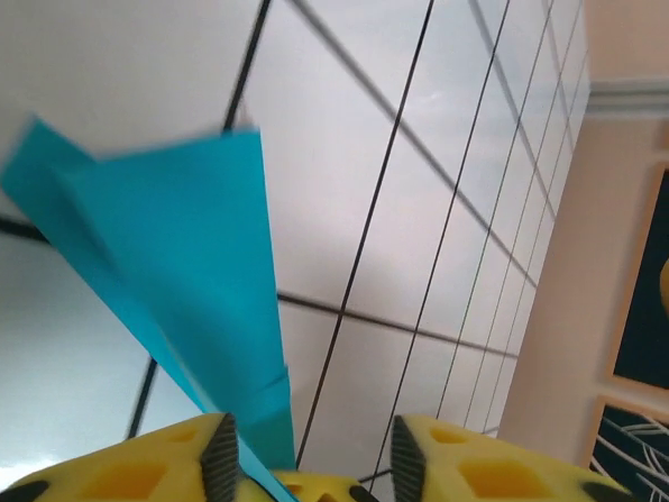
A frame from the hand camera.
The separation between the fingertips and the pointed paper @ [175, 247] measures 7.1 cm.
